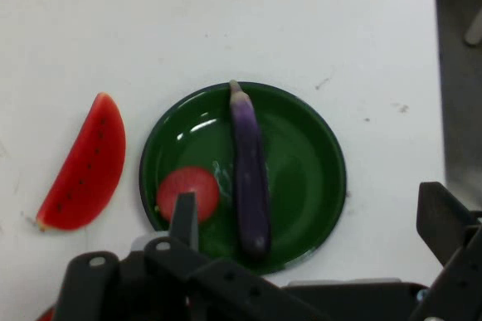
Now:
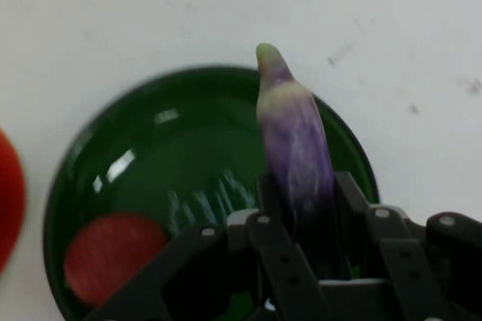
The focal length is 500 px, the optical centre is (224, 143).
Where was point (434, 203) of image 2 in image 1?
[376, 172]
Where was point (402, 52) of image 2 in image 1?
[360, 85]
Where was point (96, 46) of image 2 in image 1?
[168, 66]
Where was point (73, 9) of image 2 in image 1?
[152, 43]
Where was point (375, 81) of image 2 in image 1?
[343, 101]
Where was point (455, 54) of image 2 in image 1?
[390, 88]
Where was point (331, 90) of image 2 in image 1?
[317, 104]
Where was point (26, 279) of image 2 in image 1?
[122, 205]
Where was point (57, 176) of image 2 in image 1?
[148, 141]
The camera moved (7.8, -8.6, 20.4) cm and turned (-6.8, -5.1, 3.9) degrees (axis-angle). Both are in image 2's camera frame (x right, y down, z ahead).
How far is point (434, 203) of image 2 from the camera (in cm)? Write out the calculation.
Same point in image 1: (376, 172)
Lens distortion: small
With the camera's turn undone = (376, 172) rotated by (6.8, 5.1, -3.9) degrees = (426, 100)
Disparity in y = 100 − 203 = -103 px
Pixels from centre = 100 − 143 = -43 px
Depth = (focal length × move down − pixels from centre × move ahead) / disparity = (500 × (-8.6) − (-43) × 20.4) / (-103) = (-4300 − (-877.2)) / (-103) = -3422.8 / (-103) = 33.2 cm
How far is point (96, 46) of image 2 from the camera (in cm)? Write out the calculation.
Same point in image 1: (168, 66)
Lens distortion: small
With the camera's turn undone = (168, 66) rotated by (6.8, 5.1, -3.9) degrees = (205, 7)
Disparity in x = 205 − 96 = 109 px
Pixels from centre = 205 − 224 = -19 px
Depth = (focal length × move right − pixels from centre × move ahead) / disparity = (500 × 7.8 − (-19) × 20.4) / 109 = (3900 − (-387.6)) / 109 = 4287.6 / 109 = 39.3 cm
